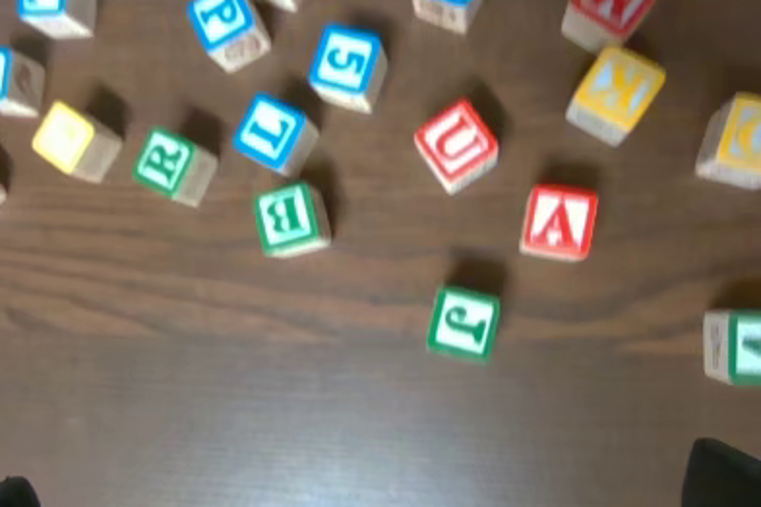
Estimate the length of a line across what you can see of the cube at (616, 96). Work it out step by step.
True size: about 3.0 cm
Edges: (587, 77), (643, 113)
Apparent size = sqrt((643 - 587)^2 + (113 - 77)^2) = 67 px
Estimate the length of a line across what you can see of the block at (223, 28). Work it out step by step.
True size: about 3.3 cm
Edges: (200, 42), (256, 11)
Apparent size = sqrt((256 - 200)^2 + (42 - 11)^2) = 64 px
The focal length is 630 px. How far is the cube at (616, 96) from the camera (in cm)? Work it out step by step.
Depth = focal length * true size / apparent size = 630 * 3.0 / 67 = 28.2 cm
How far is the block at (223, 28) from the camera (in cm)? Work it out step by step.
Depth = focal length * true size / apparent size = 630 * 3.3 / 64 = 32.5 cm
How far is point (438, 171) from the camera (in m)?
0.306
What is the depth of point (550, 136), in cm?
32.0
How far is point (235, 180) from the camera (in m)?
0.355
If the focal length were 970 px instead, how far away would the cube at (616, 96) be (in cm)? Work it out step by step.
Depth = focal length * true size / apparent size = 970 * 3.0 / 67 = 43.4 cm
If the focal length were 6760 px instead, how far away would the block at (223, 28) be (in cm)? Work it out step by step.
Depth = focal length * true size / apparent size = 6760 * 3.3 / 64 = 348.6 cm
